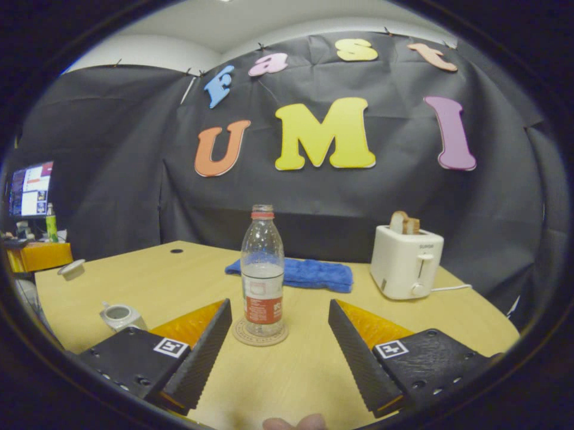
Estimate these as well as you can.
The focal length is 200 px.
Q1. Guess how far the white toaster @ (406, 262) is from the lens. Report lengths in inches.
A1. 12.1 in, roughly.

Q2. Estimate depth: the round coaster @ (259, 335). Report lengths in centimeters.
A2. Somewhere near 22.8 cm.

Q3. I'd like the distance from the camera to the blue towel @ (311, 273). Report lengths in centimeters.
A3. Depth: 46.4 cm.

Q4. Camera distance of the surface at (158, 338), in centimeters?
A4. The surface at (158, 338) sits about 5.9 cm away.

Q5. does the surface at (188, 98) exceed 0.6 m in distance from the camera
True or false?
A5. True.

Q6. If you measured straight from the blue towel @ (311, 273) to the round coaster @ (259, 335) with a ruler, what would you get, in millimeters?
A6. Close to 259 mm.

